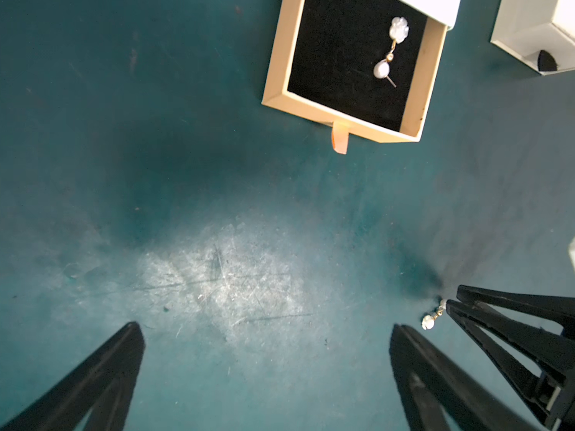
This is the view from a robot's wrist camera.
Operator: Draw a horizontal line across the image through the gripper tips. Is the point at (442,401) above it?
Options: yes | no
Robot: no
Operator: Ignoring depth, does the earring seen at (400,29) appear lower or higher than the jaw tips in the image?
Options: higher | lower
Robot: higher
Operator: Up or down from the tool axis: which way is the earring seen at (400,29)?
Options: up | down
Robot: up
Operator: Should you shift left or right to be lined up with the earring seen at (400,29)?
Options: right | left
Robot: right
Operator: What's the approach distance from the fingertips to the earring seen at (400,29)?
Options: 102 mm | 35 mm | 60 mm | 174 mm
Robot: 102 mm
